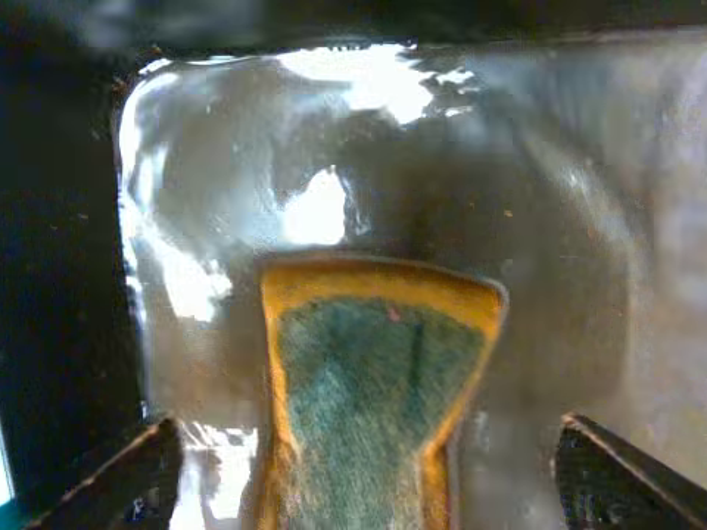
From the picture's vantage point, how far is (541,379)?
0.400ft

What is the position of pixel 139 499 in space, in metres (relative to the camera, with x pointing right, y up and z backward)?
(-0.036, -0.039, -0.080)

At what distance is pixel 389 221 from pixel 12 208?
77 mm

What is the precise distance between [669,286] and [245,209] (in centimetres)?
10.6

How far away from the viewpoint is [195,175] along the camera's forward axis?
116 millimetres

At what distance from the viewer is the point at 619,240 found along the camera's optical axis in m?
0.11

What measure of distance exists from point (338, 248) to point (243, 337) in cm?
3.4

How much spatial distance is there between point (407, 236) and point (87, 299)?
75 millimetres

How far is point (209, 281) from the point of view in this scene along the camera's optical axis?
0.12 metres

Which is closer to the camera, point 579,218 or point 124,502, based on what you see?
point 124,502

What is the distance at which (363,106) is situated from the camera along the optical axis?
4.38 inches

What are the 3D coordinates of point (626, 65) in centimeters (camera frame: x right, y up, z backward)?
(6.2, 4.5, -10.6)

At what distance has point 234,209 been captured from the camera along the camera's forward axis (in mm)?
117

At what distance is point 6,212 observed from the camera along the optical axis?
0.298ft

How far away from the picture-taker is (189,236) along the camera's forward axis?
0.391ft

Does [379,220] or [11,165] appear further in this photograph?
[379,220]

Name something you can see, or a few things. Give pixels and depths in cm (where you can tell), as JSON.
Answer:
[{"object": "wet black tray", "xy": [33, 295], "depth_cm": 9.6}, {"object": "yellow sponge", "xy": [379, 367]}]

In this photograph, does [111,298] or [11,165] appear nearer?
[11,165]
